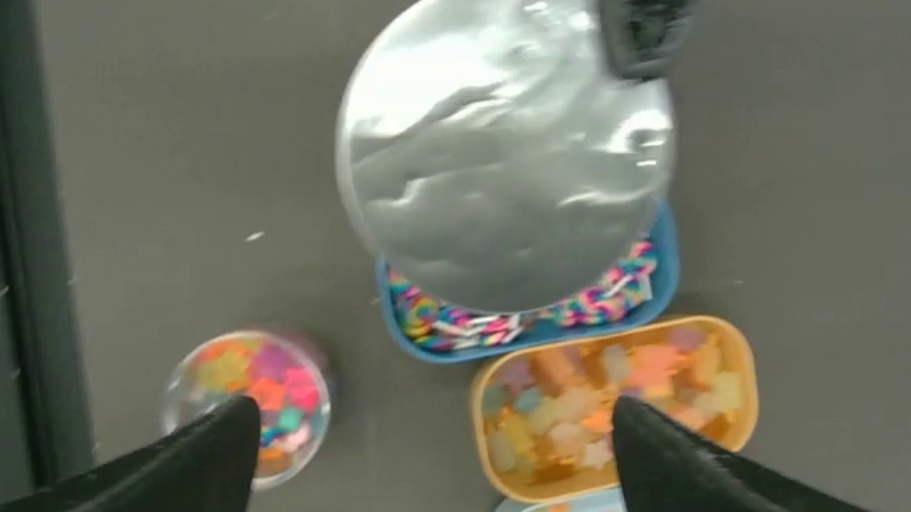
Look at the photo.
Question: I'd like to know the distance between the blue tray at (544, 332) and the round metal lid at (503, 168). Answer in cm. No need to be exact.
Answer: 27 cm

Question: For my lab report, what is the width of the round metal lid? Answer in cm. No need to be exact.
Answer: 7 cm

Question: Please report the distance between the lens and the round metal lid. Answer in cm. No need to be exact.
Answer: 16 cm

